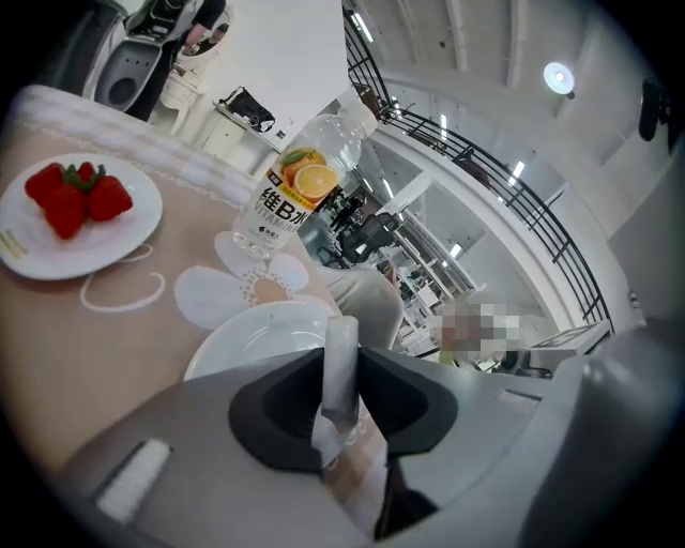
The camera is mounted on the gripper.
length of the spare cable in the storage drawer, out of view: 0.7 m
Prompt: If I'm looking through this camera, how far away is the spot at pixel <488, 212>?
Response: approximately 197.1 cm

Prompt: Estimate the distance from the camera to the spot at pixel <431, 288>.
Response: approximately 254.6 cm

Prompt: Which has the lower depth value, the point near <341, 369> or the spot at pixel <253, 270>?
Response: the point near <341, 369>

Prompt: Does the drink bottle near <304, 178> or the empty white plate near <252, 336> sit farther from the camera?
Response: the drink bottle

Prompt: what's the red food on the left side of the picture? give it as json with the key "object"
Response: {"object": "strawberries"}

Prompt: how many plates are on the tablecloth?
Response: two plates

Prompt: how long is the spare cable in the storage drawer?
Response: the spare cable is 0.7 m long.

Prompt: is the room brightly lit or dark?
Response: brightly lit

